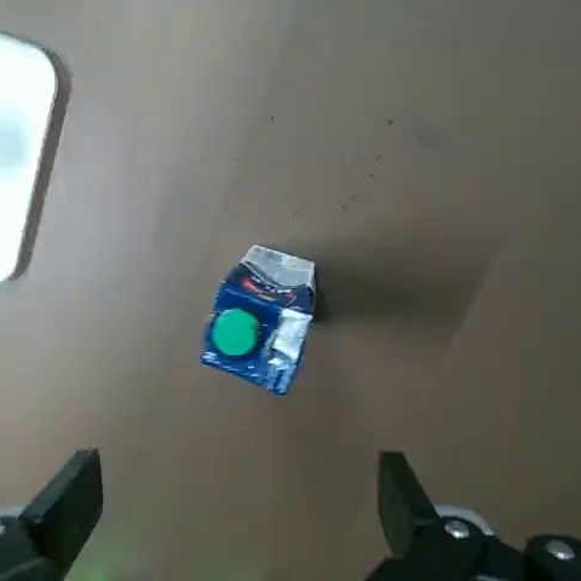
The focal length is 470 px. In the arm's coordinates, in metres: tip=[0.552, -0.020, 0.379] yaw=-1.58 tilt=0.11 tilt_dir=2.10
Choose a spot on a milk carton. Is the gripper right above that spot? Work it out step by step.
Milk carton: at (257, 321)
Going straight down, the gripper lands at: (282, 324)
Offset right in the image ≈ -0.018 m
Offset up in the image ≈ 0.002 m
Image right, in the arm's axes = (cos(yaw), sin(yaw)) = (cos(-1.58), sin(-1.58)) = (-0.009, -1.000)
Image up, in the arm's axes = (-sin(yaw), cos(yaw)) = (1.000, -0.009)
Move = offset right · image right + offset up · image up = -0.018 · (-0.009, -1.000) + 0.002 · (1.000, -0.009) = (0.002, 0.018) m
Goal = tip + move = (0.552, -0.020) + (0.002, 0.018) = (0.554, -0.002) m
Length of the move = √(0.002² + 0.018²) = 0.018 m
Lined up (within 0.02 m)? 0.018 < 0.02, so yes
